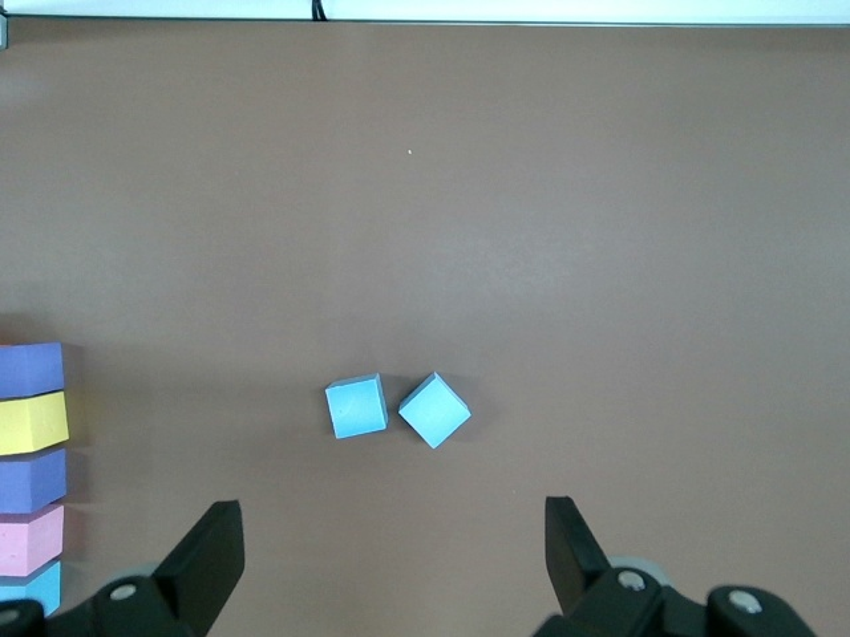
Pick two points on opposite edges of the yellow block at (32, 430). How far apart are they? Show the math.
Actual size ≈ 6.2 cm
Endpoints: (28, 398), (36, 450)
Apparent size = √((36 - 28)² + (450 - 398)²) = 53 px
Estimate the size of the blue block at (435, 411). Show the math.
Actual size ≈ 6.4 cm
Endpoints: (415, 391), (453, 430)
Apparent size = √((453 - 415)² + (430 - 391)²) = 54 px
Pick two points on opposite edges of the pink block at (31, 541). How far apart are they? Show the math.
Actual size ≈ 6.7 cm
Endpoints: (31, 514), (31, 571)
Apparent size = 571 - 514 = 57 px
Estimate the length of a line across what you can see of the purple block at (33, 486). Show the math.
Actual size ≈ 6.6 cm
Endpoints: (33, 454), (33, 511)
Apparent size = 511 - 454 = 57 px
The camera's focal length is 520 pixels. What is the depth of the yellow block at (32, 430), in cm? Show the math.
Distance = focal length × actual size / apparent size = 520 × 6.2 / 53 = 60.8 cm
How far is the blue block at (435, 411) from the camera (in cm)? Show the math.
Distance = focal length × actual size / apparent size = 520 × 6.4 / 54 = 61.6 cm
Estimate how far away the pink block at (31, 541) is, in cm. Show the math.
Distance = focal length × actual size / apparent size = 520 × 6.7 / 57 = 61.1 cm
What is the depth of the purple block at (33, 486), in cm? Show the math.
Distance = focal length × actual size / apparent size = 520 × 6.6 / 57 = 60.2 cm
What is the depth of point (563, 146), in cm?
64.1
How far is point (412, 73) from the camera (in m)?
0.639
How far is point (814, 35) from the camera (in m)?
0.635
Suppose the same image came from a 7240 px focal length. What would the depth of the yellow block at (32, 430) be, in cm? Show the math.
Distance = focal length × actual size / apparent size = 7240 × 6.2 / 53 = 846.9 cm
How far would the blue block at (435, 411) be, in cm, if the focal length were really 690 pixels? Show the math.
Distance = focal length × actual size / apparent size = 690 × 6.4 / 54 = 81.8 cm
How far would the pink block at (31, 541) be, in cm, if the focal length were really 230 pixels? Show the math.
Distance = focal length × actual size / apparent size = 230 × 6.7 / 57 = 27.0 cm
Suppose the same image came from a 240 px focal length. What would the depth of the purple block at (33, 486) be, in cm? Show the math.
Distance = focal length × actual size / apparent size = 240 × 6.6 / 57 = 27.8 cm
